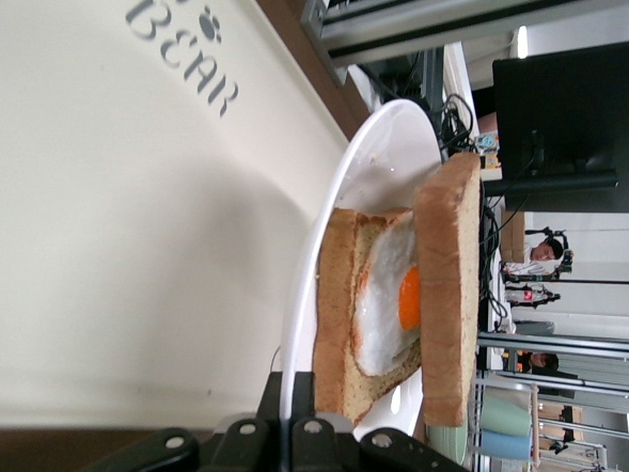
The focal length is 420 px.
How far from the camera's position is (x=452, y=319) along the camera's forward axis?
0.624ft

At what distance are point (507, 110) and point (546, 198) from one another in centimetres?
31.1

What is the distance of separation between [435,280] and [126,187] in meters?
0.15

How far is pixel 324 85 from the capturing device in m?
0.39

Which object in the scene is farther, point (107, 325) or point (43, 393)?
point (107, 325)

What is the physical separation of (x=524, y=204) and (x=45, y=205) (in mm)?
1097

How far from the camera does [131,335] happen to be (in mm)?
198

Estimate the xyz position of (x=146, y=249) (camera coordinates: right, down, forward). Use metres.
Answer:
(-0.084, 0.007, 0.207)

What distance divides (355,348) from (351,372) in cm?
1.4

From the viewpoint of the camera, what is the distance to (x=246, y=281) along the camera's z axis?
0.28 m

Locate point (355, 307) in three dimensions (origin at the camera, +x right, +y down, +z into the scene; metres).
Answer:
(0.019, 0.033, 0.190)

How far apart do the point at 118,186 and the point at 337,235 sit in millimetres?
106

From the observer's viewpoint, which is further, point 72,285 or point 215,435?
point 72,285

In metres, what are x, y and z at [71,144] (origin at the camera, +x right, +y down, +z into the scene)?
(-0.103, -0.039, 0.175)

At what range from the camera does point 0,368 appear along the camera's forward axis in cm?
14.9

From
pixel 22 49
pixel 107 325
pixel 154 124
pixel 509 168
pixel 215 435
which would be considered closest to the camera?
pixel 215 435

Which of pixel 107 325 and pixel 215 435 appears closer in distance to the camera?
pixel 215 435

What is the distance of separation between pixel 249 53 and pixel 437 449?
696 mm

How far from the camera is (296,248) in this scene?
334 mm

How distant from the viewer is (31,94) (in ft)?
0.53

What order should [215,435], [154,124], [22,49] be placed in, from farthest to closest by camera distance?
[154,124]
[22,49]
[215,435]

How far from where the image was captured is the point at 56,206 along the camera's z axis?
0.17 m

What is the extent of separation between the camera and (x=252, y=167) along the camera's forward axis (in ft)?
0.94
